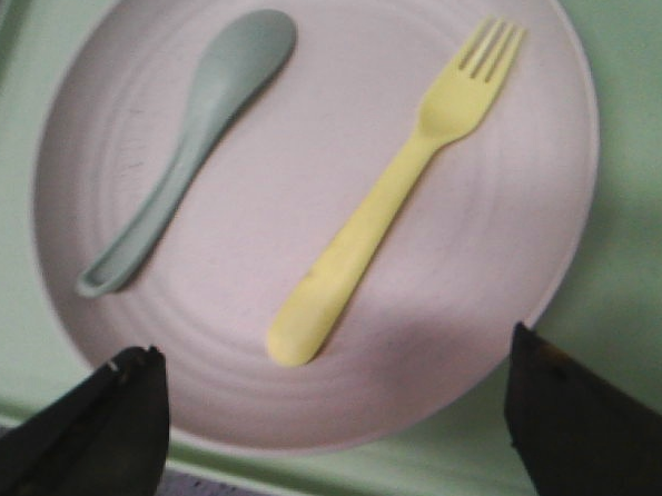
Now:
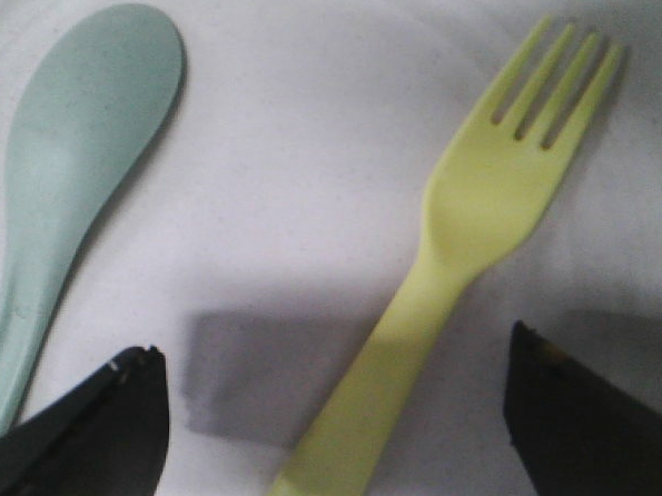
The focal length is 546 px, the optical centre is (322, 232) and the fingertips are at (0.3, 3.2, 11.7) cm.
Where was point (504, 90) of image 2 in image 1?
[465, 52]
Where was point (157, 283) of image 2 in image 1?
[262, 154]
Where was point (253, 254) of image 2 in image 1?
[319, 137]
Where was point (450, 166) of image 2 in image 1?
[432, 86]
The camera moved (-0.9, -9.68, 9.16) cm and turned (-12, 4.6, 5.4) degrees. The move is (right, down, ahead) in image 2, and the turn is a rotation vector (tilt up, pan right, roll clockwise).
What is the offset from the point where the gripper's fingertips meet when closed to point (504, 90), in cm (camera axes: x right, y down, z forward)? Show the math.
Same point in image 1: (465, 52)
Lens distortion: small
Corrected for the turn = (465, 52) rotated by (12, -4.6, -5.4) degrees = (406, -94)
Disparity in y = -94 − 90 = -184 px
Pixels from centre = -94 − 232 = -326 px
Depth = (focal length × move down − pixels from centre × move ahead) / disparity = (546 × (-9.68) − (-326) × 9.16) / (-184) = (-5285.28 − (-2986.16)) / (-184) = -2299.12 / (-184) = 12.5 cm
Right of the camera = (x − centre x) × depth / focal length = (504 − 322) × 12.5 / 546 = 4.2 cm
Down from the camera = (y − centre y) × depth / focal length = (90 − 232) × 12.5 / 546 = -3.3 cm
Offset = (right, down, depth) − fingertips = (4.2, -3.3, 12.5) − (0.3, 3.2, 11.7) = (3.9, -6.5, 0.8) cm
Between the fingers? no
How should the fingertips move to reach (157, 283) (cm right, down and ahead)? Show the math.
Same point in image 1: (262, 154)
Lens distortion: small
Corrected for the turn = (262, 154) rotated by (12, -4.6, -5.4) degrees = (199, 39)
Disparity in y = 39 − 283 = -244 px
Pixels from centre = 39 − 232 = -193 px
Depth = (focal length × move down − pixels from centre × move ahead) / disparity = (546 × (-9.68) − (-193) × 9.16) / (-244) = (-5285.28 − (-1767.88)) / (-244) = -3517.4 / (-244) = 14.4 cm
Right of the camera = (x − centre x) × depth / focal length = (157 − 322) × 14.4 / 546 = -4.4 cm
Down from the camera = (y − centre y) × depth / focal length = (283 − 232) × 14.4 / 546 = 1.3 cm
Offset = (right, down, depth) − fingertips = (-4.4, 1.3, 14.4) − (0.3, 3.2, 11.7) = (-4.7, -1.9, 2.7) cm
Between the fingers? no
